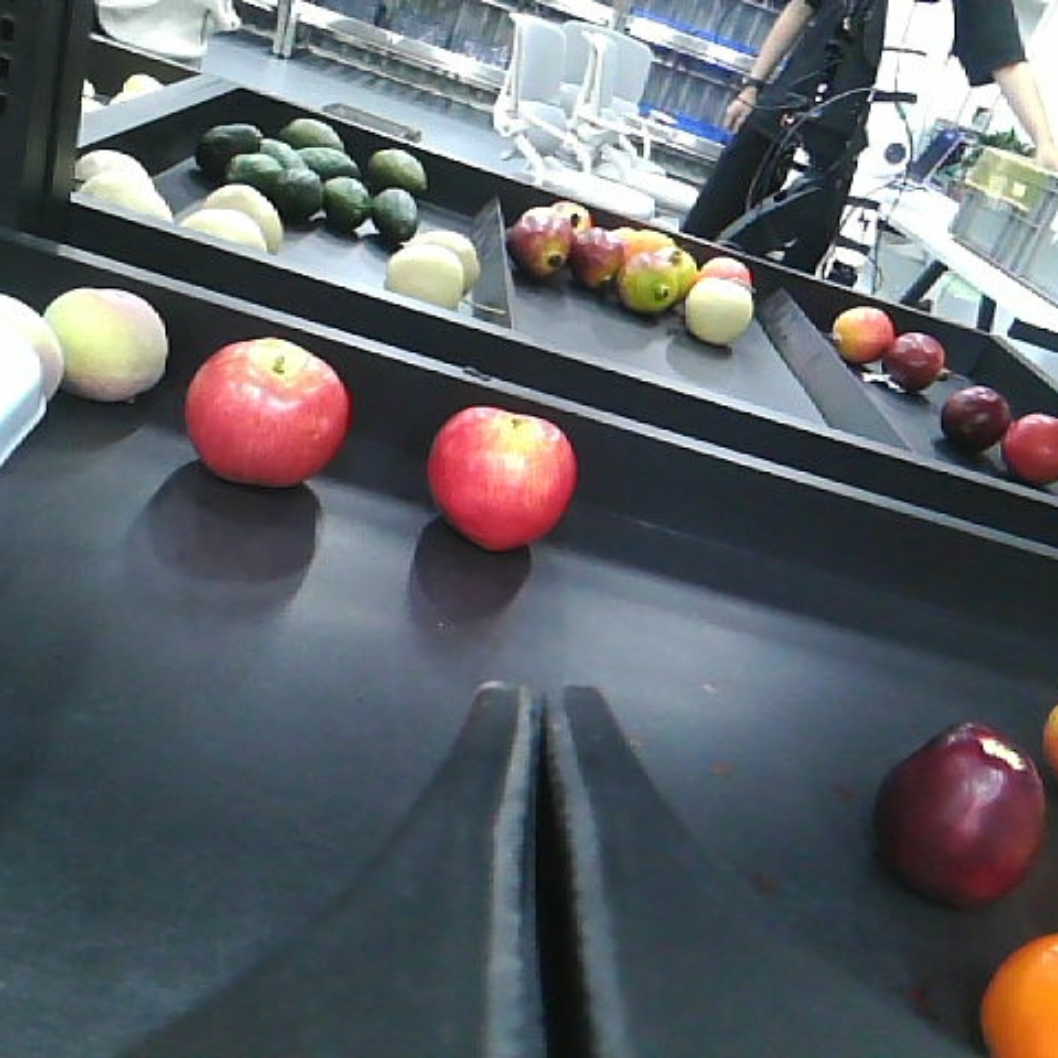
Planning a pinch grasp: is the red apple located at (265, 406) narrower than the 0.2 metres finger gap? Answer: yes
